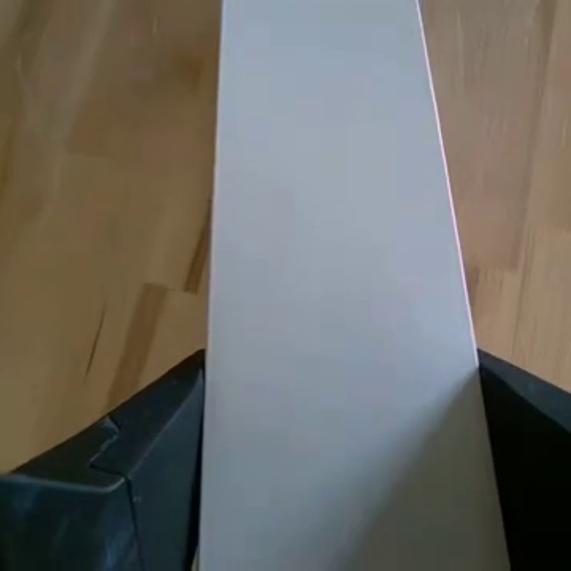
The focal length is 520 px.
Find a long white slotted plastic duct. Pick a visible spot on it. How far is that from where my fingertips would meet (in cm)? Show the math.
Where the fingertips would meet: pixel (343, 375), depth ≈ 10.9 cm
Long white slotted plastic duct: pixel (349, 481), depth ≈ 8.2 cm
Forward = object depth - fingertip depth = 8.2 - 10.9 = -2.7 cm
Right of the fingertips ≈ -0.2 cm
Down from the fingertips ≈ 1.3 cm
Distance = sqrt(forward^2 + right^2 + down^2) = sqrt((-2.7)^2 + (-0.2)^2 + 1.3^2) = 3.0 cm
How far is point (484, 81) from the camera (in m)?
0.201
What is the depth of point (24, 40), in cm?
20.4
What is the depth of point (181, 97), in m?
0.199
